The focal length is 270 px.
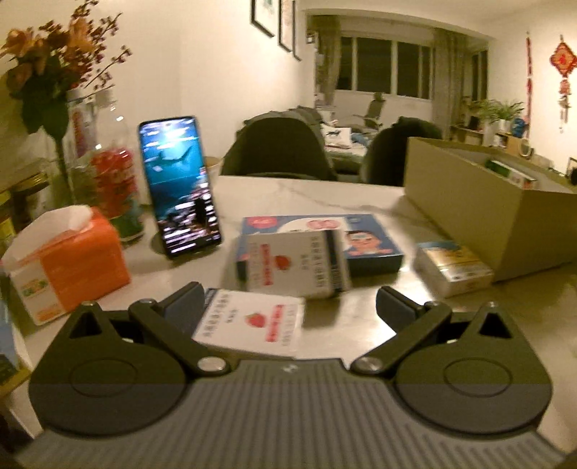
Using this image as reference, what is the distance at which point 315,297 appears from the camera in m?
0.213

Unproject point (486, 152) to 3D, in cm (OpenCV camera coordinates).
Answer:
(40.0, -14.5, 42.7)

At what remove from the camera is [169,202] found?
27.0 cm

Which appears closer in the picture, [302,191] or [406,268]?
[406,268]

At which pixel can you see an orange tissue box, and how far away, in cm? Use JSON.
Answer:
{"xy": [69, 260], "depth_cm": 17.8}

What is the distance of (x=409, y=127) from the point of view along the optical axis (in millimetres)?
900

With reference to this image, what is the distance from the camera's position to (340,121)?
4.286 m

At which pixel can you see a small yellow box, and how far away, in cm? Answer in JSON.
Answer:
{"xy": [453, 267], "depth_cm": 23.4}

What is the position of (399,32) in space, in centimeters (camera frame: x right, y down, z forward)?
(190.1, -332.3, 352.4)

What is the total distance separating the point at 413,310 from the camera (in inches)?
3.76

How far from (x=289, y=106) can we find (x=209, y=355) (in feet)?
8.769

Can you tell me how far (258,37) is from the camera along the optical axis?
1.406 m

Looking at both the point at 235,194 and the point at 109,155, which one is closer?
the point at 109,155

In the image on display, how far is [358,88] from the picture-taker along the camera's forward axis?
4240 millimetres

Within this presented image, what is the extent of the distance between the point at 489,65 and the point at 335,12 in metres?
2.431

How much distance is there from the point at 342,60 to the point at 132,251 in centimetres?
492.4

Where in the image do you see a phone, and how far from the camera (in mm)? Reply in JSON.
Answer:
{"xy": [179, 184], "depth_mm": 276}

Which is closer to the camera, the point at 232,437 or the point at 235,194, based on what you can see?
the point at 232,437

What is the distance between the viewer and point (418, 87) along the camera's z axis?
397.9cm

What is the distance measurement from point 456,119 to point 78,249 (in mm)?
5116
